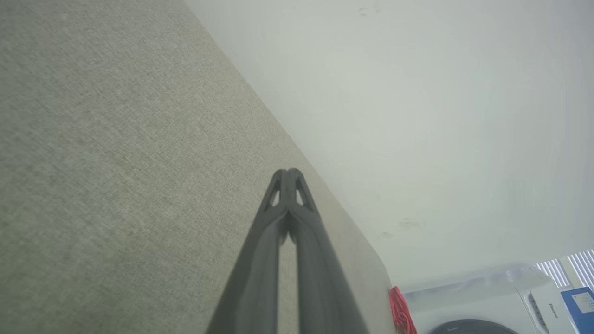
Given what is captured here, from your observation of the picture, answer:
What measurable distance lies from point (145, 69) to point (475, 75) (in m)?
0.688

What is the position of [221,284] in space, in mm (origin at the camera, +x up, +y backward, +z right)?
(-107, -190, -65)

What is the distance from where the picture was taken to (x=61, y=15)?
0.165 meters

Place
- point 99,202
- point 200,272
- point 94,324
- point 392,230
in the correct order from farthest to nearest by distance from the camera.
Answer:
point 392,230 > point 200,272 > point 99,202 > point 94,324

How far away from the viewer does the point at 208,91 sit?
0.928 feet

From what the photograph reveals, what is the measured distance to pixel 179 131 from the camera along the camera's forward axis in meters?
0.215

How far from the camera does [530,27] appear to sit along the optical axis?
1.555 feet

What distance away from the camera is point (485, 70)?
0.537 meters

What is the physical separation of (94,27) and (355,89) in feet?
1.744

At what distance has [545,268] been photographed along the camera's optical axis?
882mm

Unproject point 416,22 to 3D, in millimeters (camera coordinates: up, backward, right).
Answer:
(307, -497, 267)

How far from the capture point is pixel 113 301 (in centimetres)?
13.0

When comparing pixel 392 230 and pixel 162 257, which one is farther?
pixel 392 230

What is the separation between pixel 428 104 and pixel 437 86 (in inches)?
1.91

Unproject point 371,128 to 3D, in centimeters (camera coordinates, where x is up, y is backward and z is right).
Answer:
(8.9, -65.4, 21.6)

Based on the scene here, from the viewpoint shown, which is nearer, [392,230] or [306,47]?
[306,47]

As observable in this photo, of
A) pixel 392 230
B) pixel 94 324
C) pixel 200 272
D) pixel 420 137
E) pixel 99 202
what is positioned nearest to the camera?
pixel 94 324

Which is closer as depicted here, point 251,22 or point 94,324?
point 94,324

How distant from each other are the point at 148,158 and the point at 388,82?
567mm

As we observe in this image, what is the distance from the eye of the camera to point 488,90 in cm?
56.3

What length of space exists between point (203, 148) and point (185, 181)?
4.6cm

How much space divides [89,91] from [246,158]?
0.531 ft

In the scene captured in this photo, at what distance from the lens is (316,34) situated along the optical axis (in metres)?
0.530
